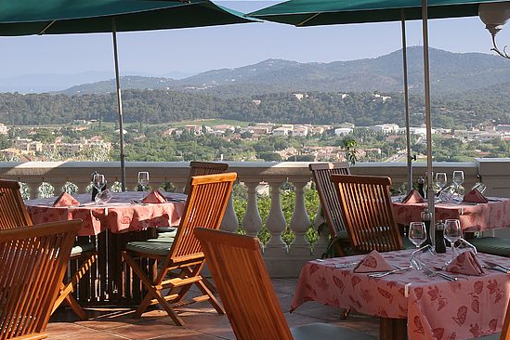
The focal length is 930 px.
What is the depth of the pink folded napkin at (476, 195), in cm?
720.7
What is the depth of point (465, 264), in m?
4.148
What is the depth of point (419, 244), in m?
4.418
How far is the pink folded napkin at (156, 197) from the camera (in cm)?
707.8
